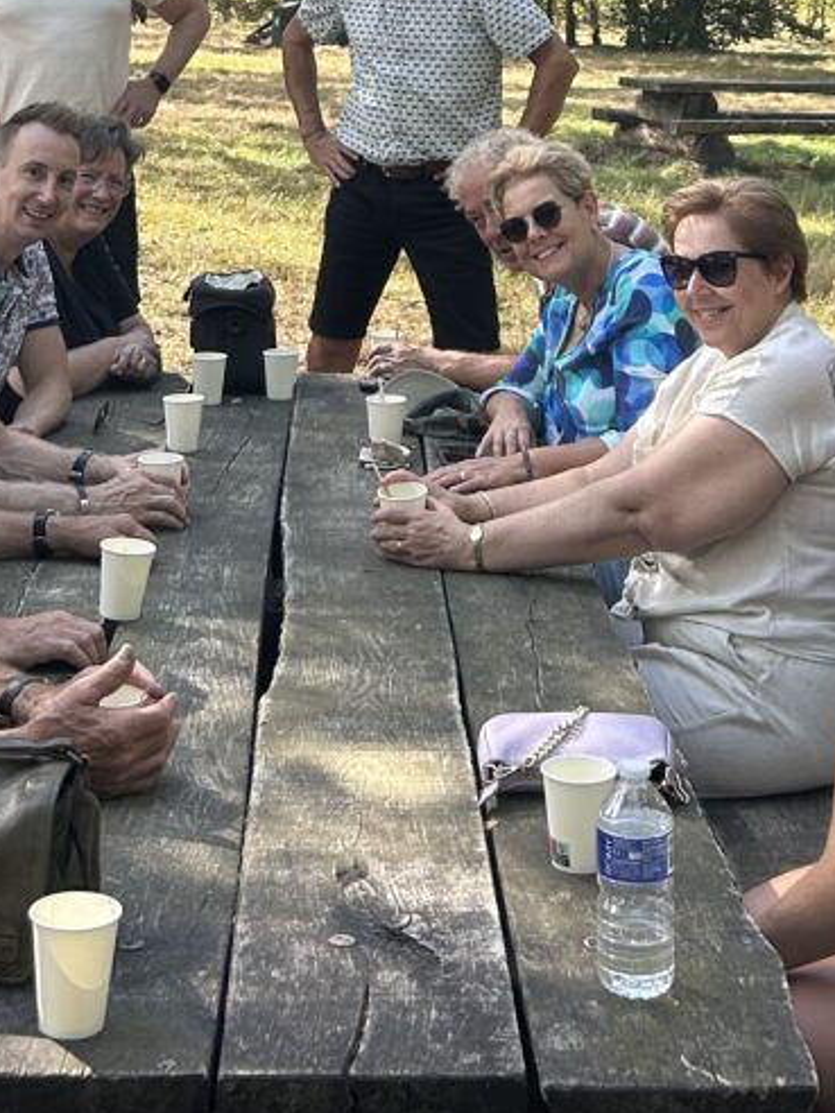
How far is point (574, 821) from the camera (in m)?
2.25
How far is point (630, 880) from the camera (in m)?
2.03
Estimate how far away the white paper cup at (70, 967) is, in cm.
185.7
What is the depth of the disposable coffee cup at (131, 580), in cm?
315.8
